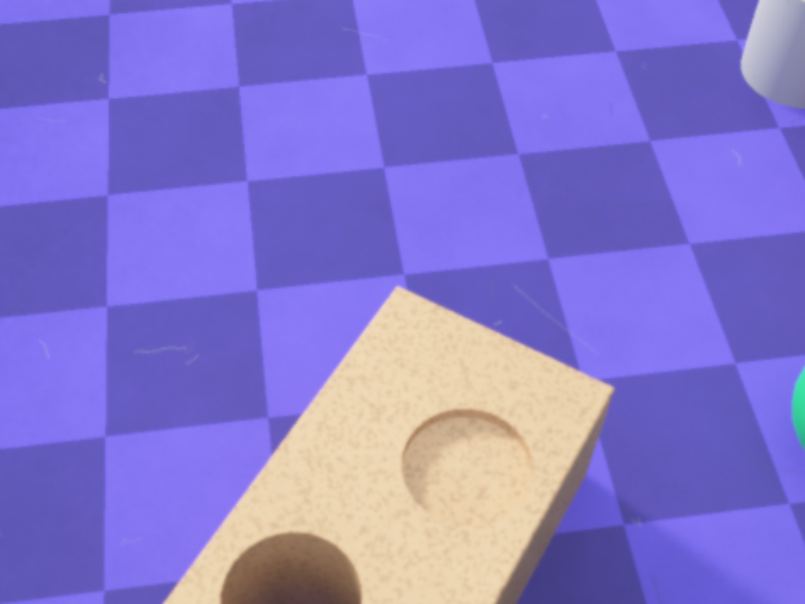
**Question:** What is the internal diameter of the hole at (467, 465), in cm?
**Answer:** 3.0

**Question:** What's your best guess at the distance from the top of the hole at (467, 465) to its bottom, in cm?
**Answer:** 0.4

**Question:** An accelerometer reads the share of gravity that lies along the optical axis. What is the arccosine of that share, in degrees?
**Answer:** 36

